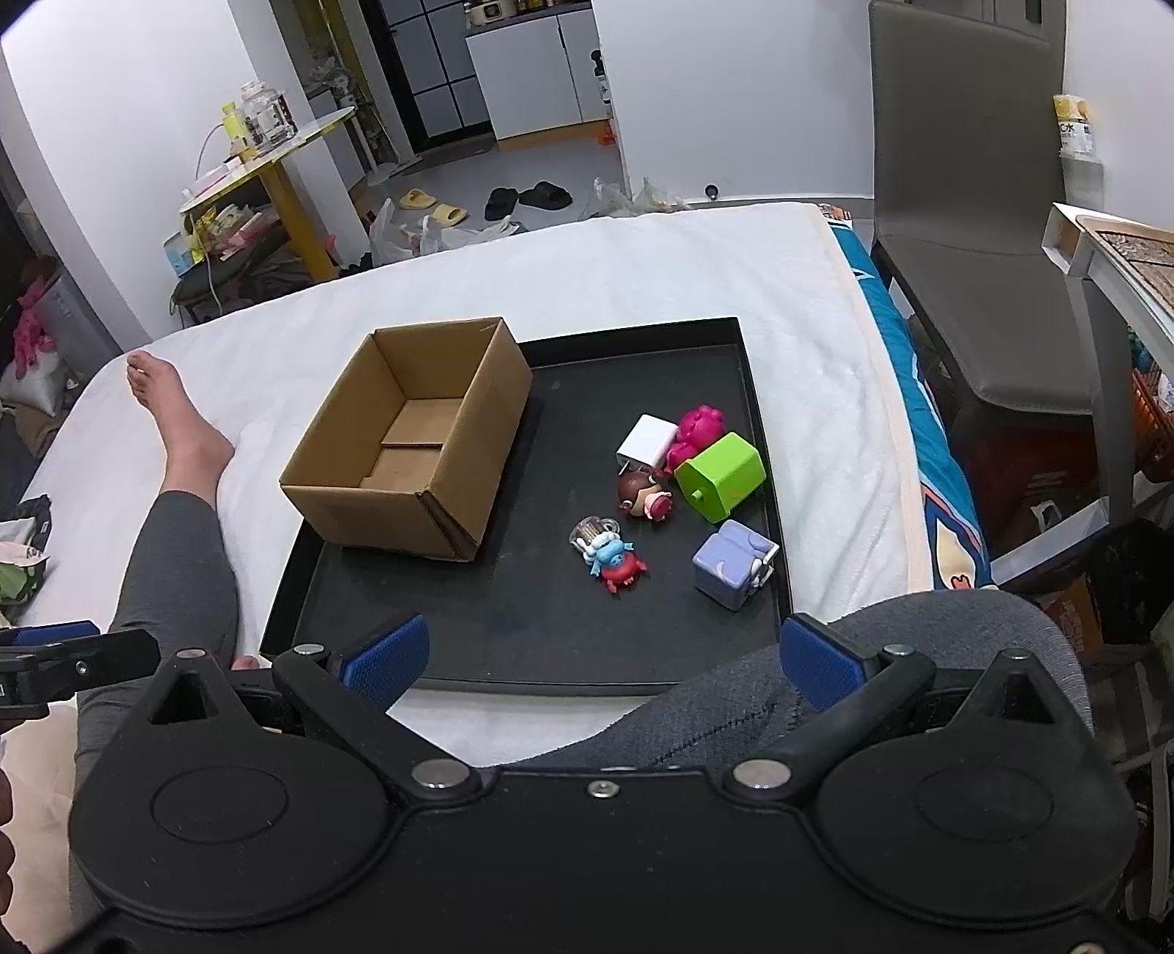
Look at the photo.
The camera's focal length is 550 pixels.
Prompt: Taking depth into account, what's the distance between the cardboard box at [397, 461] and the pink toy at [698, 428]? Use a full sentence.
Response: Taking depth into account, the cardboard box at [397, 461] and the pink toy at [698, 428] are 283 millimetres apart.

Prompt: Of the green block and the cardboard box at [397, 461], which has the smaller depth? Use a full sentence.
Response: Looking at the green block and the cardboard box at [397, 461], the camera sits closer to the green block.

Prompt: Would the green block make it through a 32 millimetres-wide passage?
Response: no

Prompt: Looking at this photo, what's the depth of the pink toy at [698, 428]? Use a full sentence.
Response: From the lens, the pink toy at [698, 428] is about 420 millimetres away.

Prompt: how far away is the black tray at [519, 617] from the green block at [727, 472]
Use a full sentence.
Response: Between the green block at [727, 472] and the black tray at [519, 617], the distance is 181 millimetres.

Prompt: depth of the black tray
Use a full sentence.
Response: The black tray sits 389 millimetres from the camera.

